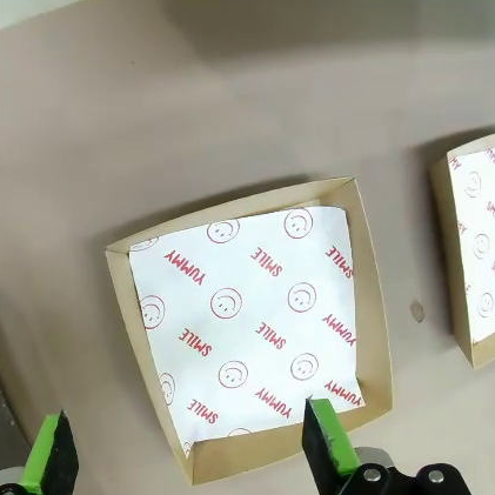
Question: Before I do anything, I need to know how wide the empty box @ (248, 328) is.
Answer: Close to 13.6cm.

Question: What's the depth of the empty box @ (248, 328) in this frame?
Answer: I'd say 24.3cm.

